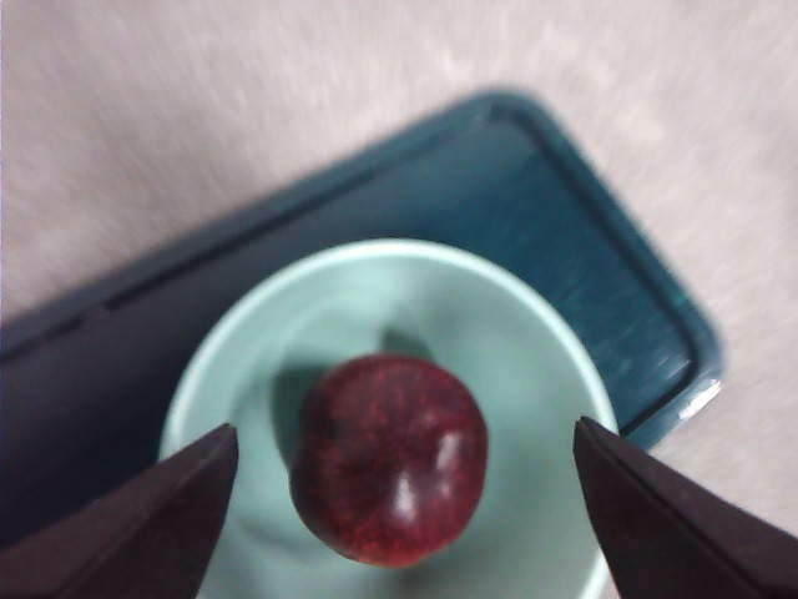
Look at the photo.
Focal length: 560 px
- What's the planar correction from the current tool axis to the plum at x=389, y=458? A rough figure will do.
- 1 centimetre left; 2 centimetres down
